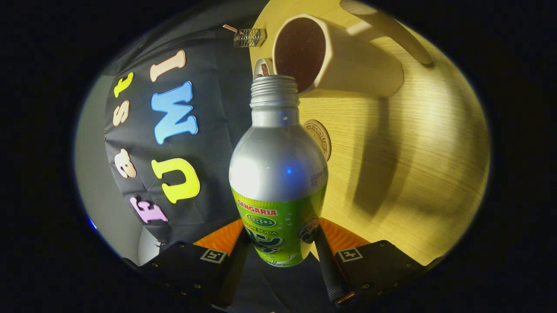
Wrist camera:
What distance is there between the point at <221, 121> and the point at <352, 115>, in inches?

Approx. 24.9 inches

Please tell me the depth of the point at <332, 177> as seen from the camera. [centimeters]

Approx. 25.7 centimeters

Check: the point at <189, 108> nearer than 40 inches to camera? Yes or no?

Yes

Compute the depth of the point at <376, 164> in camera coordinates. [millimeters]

Approx. 163 millimeters

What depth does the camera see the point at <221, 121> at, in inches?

Approx. 25.2 inches

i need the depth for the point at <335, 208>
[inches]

Approx. 10.5 inches

